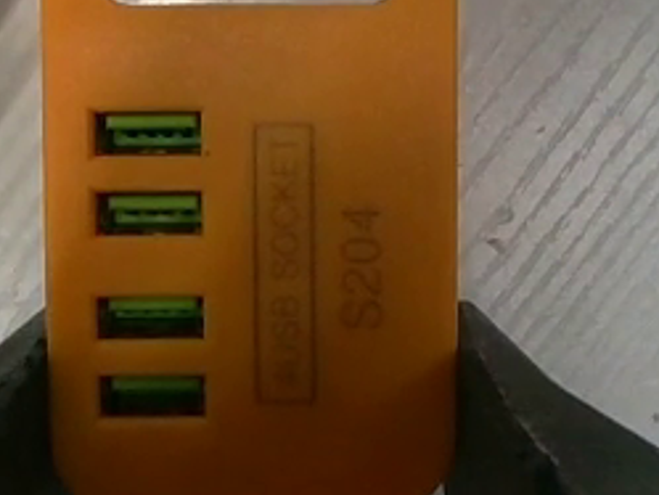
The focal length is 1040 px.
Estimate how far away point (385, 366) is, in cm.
12.1
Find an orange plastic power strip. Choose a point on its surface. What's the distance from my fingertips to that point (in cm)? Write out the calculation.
Where the fingertips would meet: pixel (267, 317), depth ~ 14.8 cm
Orange plastic power strip: pixel (303, 403), depth ~ 12.0 cm
Ahead = object depth - fingertip depth = 12.0 - 14.8 = -2.8 cm
Right of the fingertips ~ 0.6 cm
Down from the fingertips ~ 0.6 cm
Straight-line distance = sqrt(ahead**2 + right**2 + down**2) = sqrt((-2.8)**2 + 0.6**2 + 0.6**2) = 2.9 cm
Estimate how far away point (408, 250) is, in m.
0.121
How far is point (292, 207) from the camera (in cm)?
12.0
